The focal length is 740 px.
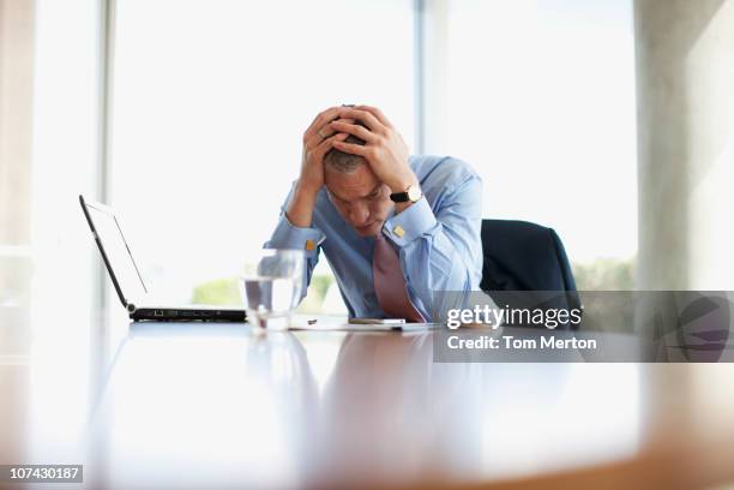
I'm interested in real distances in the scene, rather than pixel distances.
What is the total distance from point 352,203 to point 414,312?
0.29 metres

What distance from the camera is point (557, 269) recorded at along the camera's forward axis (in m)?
1.75

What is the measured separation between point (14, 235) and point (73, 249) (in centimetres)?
66

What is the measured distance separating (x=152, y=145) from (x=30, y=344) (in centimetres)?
447

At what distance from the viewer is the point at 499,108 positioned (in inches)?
203

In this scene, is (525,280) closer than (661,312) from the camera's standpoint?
Yes

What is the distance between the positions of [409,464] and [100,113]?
539 cm

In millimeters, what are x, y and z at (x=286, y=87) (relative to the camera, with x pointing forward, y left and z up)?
(5527, 603, 1175)

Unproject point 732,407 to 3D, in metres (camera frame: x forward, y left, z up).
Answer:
(0.49, -0.24, -0.11)

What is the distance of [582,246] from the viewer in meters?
4.38

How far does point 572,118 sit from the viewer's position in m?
4.41

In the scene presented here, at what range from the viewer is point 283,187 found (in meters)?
5.44

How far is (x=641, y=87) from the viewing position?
3.91 m

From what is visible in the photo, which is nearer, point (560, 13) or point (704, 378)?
point (704, 378)

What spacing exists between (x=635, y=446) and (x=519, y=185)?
4670mm

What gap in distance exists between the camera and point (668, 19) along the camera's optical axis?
3.72 metres

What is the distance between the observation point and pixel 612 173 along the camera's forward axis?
4.09 metres

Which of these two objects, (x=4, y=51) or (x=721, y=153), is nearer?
(x=721, y=153)

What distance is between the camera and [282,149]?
214 inches

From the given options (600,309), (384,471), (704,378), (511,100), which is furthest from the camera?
(511,100)

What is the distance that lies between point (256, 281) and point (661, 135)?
3.18m

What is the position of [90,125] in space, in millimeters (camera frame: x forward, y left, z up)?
(5129, 1910, 825)

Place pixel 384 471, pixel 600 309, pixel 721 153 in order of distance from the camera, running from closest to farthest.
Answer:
1. pixel 384 471
2. pixel 721 153
3. pixel 600 309
